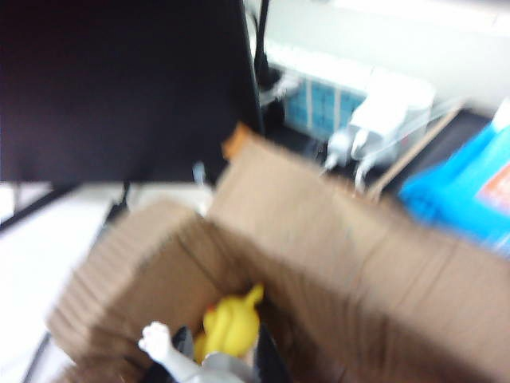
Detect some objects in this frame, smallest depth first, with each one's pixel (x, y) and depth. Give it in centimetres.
1. cardboard box: [357, 290]; 15.9 cm
2. blue plastic package: [468, 194]; 18.4 cm
3. yellow plush toy: [231, 327]; 23.4 cm
4. black monitor: [91, 90]; 30.3 cm
5. white power adapter: [376, 123]; 36.5 cm
6. white power strip: [323, 92]; 42.7 cm

